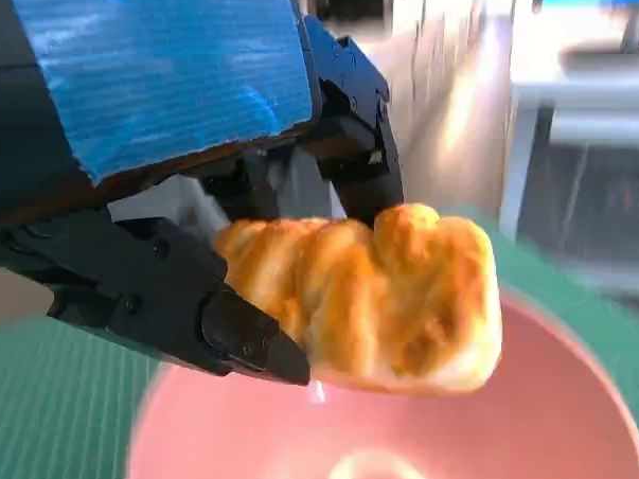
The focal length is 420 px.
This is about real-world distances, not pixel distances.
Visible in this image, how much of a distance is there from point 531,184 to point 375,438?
39.23 inches

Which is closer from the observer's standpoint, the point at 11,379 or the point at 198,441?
the point at 198,441

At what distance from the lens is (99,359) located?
0.346 m

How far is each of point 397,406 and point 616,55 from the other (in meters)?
0.948

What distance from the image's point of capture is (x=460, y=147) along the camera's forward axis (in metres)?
2.052

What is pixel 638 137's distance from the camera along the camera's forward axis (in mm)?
807

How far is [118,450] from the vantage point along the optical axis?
271 millimetres

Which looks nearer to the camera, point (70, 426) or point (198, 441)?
point (198, 441)

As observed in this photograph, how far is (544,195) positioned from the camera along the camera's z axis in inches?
41.64

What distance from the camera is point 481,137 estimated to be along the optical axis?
2142 millimetres

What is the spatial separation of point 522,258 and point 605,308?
0.304 feet

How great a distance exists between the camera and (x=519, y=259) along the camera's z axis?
43.1cm

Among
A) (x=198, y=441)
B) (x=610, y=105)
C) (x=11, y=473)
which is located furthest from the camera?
(x=610, y=105)

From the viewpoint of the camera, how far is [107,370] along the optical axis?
33.5 cm

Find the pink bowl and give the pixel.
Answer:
(556,421)

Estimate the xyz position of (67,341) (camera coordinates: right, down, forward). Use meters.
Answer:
(-0.224, 0.091, 0.366)

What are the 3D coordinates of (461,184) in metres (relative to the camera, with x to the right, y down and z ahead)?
(0.593, -0.228, 1.732)

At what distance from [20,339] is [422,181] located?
1.630 meters

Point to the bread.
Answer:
(382, 298)
